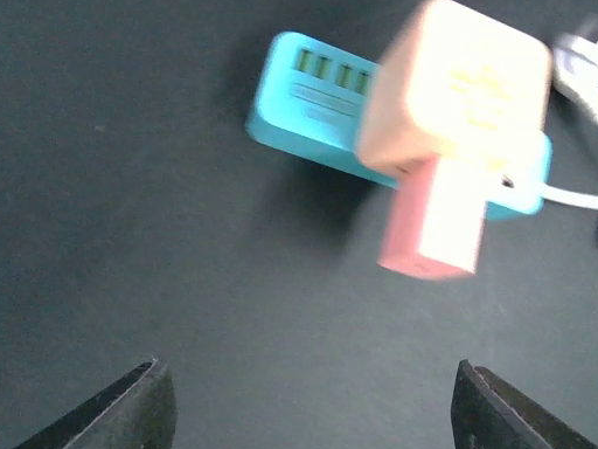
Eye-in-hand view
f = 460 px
Q: the depth at the spot at pixel (328,407)?
A: 23.6 cm
Q: I want the one farther from the camera, the spot at pixel (523,429) or the spot at pixel (181,194).
A: the spot at pixel (181,194)
Q: Compared with the spot at pixel (384,43), is the spot at pixel (196,374) farther from the camera?
A: no
